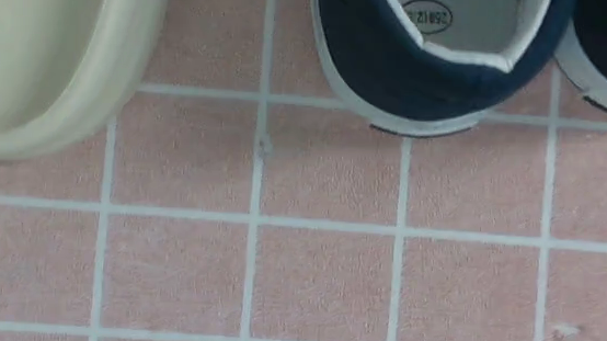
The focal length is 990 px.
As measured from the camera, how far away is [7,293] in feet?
1.064

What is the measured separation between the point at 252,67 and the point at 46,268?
95 mm

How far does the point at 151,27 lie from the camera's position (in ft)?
1.038

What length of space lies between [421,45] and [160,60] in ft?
0.352

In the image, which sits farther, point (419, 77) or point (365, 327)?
point (365, 327)

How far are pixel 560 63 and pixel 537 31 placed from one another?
2.87 inches

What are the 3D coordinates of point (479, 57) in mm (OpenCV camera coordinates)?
(45, -29, 258)

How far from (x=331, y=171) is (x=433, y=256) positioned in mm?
44

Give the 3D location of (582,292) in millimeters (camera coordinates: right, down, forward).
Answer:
(94, 41, 338)

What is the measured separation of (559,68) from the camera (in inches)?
13.44

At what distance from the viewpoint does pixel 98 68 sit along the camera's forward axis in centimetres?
29.6

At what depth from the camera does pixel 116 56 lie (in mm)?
302

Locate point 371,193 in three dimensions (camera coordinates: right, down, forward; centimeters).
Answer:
(2.3, 0.8, 33.4)

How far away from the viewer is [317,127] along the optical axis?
13.14 inches

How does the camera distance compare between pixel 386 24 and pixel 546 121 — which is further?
pixel 546 121

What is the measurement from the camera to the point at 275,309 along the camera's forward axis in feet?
1.083

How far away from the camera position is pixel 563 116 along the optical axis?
34.0cm

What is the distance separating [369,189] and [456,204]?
0.030 m

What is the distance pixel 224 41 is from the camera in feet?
1.093

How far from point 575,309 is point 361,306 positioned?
0.238 feet

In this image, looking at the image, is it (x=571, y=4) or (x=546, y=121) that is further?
(x=546, y=121)
